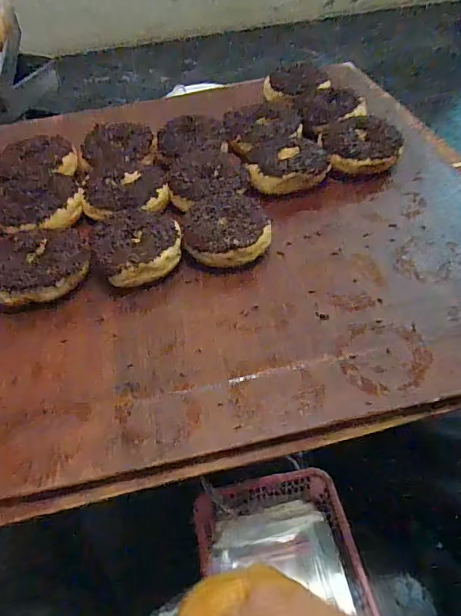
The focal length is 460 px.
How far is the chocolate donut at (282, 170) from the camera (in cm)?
52.6
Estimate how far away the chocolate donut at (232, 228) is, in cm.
46.2
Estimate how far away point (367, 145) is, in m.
0.524
